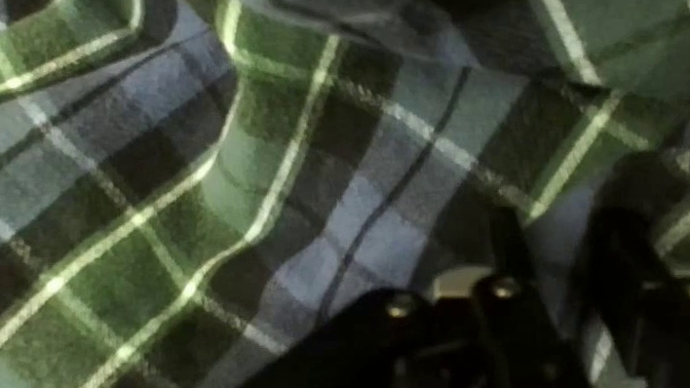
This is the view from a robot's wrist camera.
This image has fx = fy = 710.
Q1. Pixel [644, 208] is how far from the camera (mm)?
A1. Roughly 152 millimeters from the viewpoint.

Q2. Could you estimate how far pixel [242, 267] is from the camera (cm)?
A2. About 23.0 centimeters from the camera.

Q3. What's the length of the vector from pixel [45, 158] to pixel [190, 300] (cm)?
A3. Estimated: 6.0 centimeters.

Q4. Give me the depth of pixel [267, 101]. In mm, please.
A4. Approximately 205 millimeters.

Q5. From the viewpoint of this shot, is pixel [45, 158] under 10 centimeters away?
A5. No

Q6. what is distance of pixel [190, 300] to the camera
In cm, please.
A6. It's about 22.9 centimeters away.

